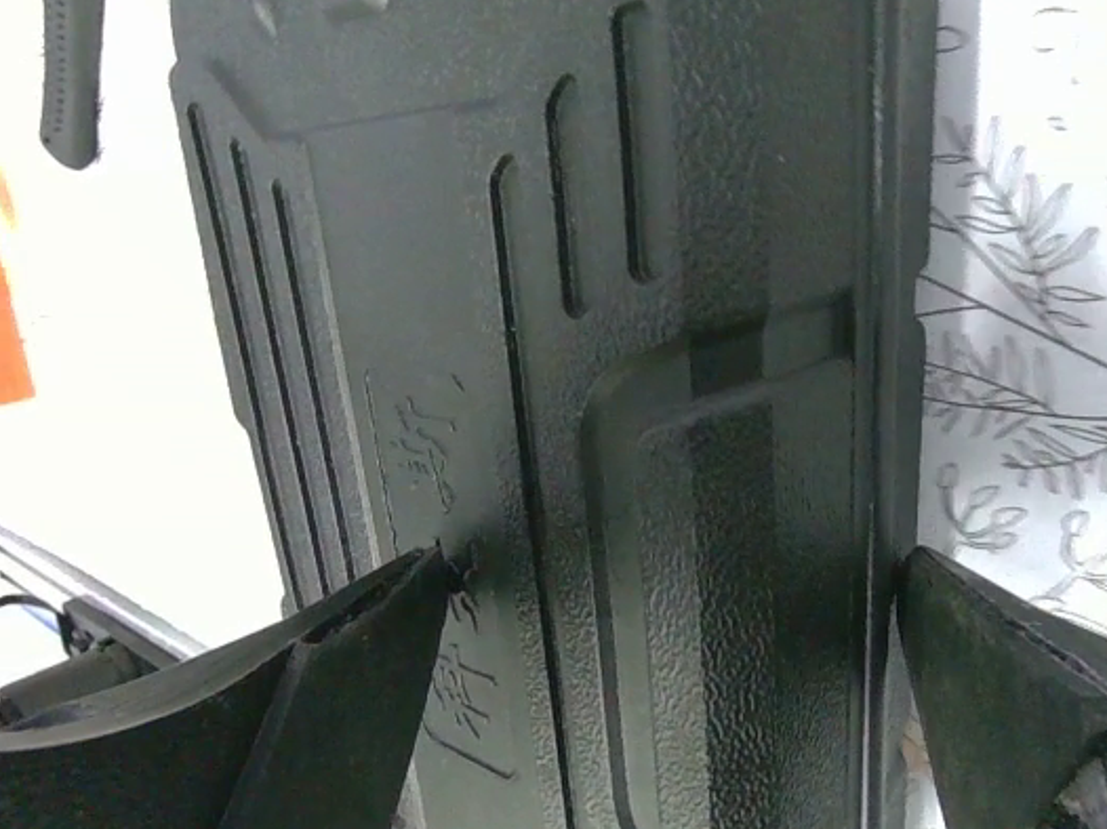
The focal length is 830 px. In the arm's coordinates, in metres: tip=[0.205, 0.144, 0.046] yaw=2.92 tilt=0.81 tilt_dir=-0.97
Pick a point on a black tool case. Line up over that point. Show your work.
Black tool case: pixel (567, 219)
Spot straight below the gripper: (671, 564)
Gap right in the picture ≈ -0.001 m
Gap up in the picture ≈ 0.061 m
Picture right, in the arm's axes = (cos(yaw), sin(yaw)) = (cos(2.92), sin(2.92)) = (-0.976, 0.220)
Picture up, in the arm's axes = (-sin(yaw), cos(yaw)) = (-0.220, -0.976)
Move = gap right × picture right + gap up × picture up = -0.001 × (-0.976, 0.220) + 0.061 × (-0.220, -0.976) = (-0.012, -0.060) m
Goal = tip + move = (0.205, 0.144) + (-0.012, -0.060) = (0.193, 0.084) m
Distance to move = √((-0.012)² + (-0.060)²) = 0.061 m
Already lined up (within 0.02 m)? 0.061 ≥ 0.02, so no
